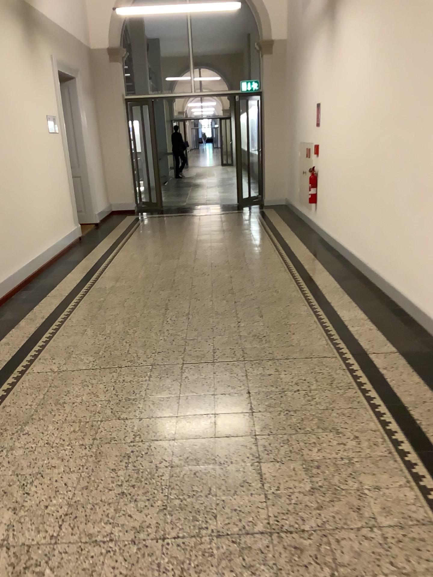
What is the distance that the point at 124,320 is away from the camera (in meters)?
3.93

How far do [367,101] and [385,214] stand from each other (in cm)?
115

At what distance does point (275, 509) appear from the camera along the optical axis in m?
1.88

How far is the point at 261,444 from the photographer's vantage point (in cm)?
229

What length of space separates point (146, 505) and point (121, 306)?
2461mm

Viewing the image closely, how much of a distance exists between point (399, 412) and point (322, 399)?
40cm

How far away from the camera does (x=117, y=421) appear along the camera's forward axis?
2.52m

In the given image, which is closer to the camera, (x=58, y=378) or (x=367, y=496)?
(x=367, y=496)

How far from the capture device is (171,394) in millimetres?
2760

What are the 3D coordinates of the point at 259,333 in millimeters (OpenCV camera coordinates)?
(310, 346, 3555)

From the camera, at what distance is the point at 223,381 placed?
9.47 ft

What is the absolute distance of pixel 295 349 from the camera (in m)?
3.27

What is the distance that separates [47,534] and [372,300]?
3103 millimetres

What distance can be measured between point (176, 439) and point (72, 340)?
1.55m

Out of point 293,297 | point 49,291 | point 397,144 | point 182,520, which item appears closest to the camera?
point 182,520

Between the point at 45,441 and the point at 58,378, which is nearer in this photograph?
the point at 45,441

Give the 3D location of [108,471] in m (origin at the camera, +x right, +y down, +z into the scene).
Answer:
(-0.49, 0.82, 2.15)

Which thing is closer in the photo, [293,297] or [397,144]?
[397,144]

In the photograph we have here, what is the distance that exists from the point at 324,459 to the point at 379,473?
232 mm

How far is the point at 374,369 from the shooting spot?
2916mm

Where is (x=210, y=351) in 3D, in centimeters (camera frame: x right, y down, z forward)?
(-5, 44, 329)

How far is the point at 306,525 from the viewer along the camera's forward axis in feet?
5.90

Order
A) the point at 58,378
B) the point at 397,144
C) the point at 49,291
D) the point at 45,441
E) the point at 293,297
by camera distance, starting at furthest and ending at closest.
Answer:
the point at 49,291 > the point at 293,297 > the point at 397,144 > the point at 58,378 > the point at 45,441
